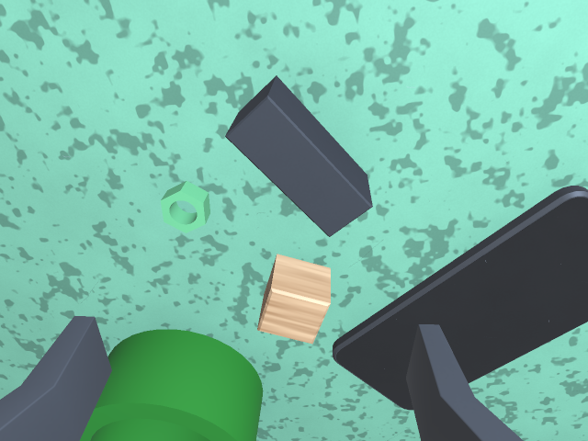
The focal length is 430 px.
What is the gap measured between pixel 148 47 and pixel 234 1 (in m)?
0.038

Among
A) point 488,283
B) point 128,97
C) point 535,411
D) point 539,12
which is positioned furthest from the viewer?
point 535,411

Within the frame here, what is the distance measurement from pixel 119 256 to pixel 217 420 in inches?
3.79

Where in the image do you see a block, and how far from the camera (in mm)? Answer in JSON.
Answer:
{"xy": [300, 157], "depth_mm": 154}

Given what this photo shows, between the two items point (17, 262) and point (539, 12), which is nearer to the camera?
point (539, 12)

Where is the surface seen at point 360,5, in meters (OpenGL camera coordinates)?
(0.024, 0.076, -0.153)

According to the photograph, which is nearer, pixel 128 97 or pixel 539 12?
pixel 539 12

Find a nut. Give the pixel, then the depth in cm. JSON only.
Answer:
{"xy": [182, 216], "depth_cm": 20.0}

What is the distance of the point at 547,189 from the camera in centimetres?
18.5

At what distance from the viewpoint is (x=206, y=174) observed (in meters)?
0.192

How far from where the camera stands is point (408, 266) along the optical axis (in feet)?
0.696

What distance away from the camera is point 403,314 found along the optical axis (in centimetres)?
21.8

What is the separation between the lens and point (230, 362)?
0.799 ft

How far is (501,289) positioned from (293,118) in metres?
0.133

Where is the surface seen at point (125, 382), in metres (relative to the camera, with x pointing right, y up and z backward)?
(-0.086, -0.083, -0.219)

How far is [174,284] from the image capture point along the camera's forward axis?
0.229m

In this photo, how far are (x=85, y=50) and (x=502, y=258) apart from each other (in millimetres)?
197

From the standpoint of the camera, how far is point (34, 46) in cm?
16.8

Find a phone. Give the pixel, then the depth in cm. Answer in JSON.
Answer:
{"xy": [485, 299], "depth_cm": 20.9}

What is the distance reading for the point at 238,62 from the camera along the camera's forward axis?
166mm
